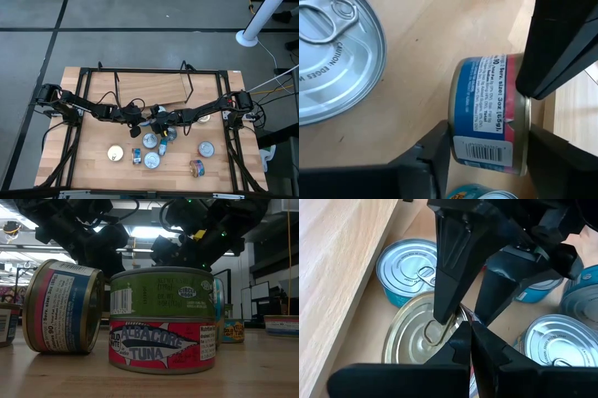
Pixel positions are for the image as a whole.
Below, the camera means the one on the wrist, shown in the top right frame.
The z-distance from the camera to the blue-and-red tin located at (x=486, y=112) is 9 centimetres.
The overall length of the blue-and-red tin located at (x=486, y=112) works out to 7 centimetres.
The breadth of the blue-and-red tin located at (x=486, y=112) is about 4 centimetres.
